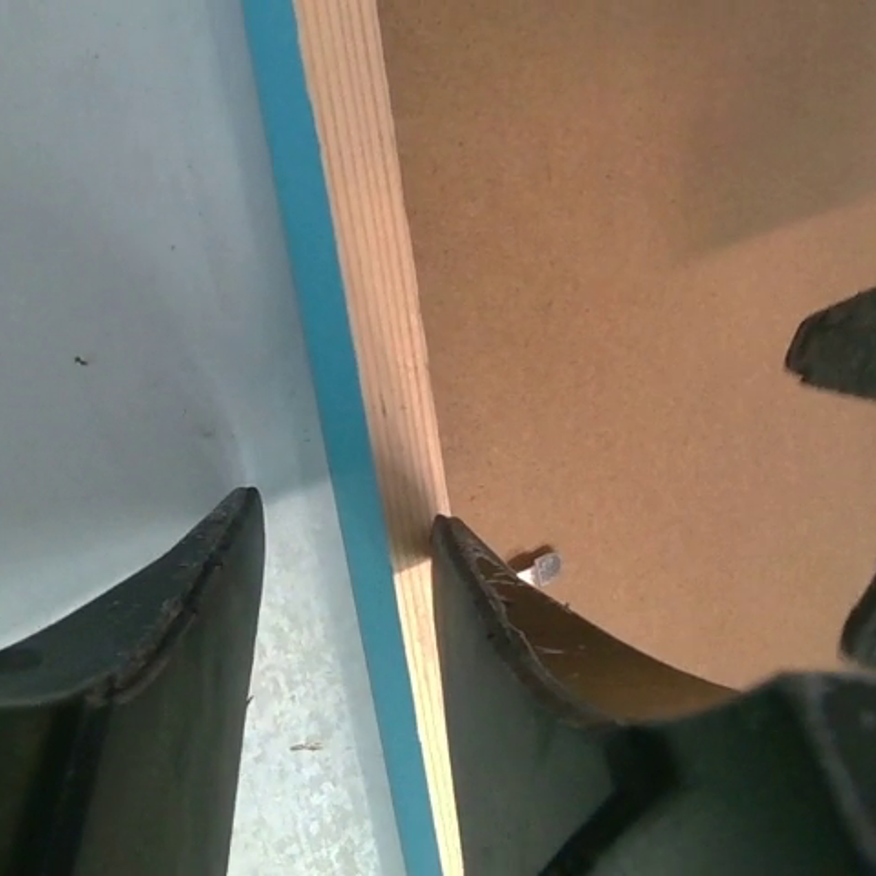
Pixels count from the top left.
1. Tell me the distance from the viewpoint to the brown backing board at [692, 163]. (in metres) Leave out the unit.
0.180
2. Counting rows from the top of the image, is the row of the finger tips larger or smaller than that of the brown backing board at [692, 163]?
larger
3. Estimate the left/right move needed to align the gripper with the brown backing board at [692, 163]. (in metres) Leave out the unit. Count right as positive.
+0.081
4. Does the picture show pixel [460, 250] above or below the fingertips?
above
